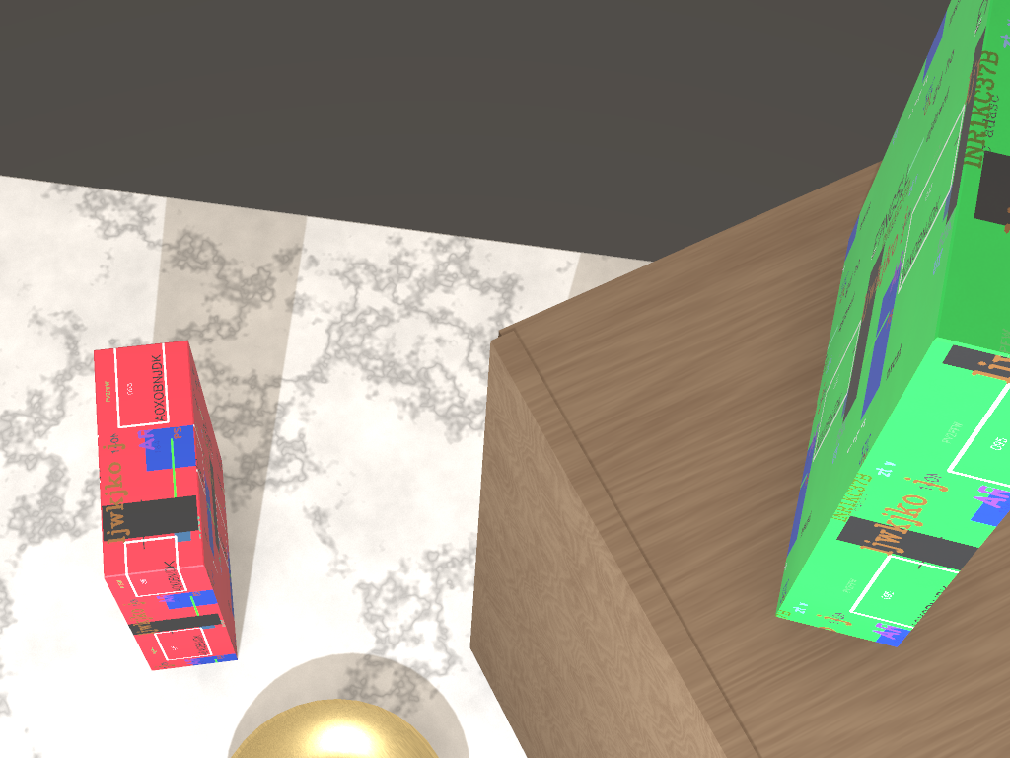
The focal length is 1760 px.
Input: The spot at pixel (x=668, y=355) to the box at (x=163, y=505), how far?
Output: 1.3ft
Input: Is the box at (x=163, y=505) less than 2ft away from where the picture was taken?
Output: no
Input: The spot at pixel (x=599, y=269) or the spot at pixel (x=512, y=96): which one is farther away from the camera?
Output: the spot at pixel (x=512, y=96)
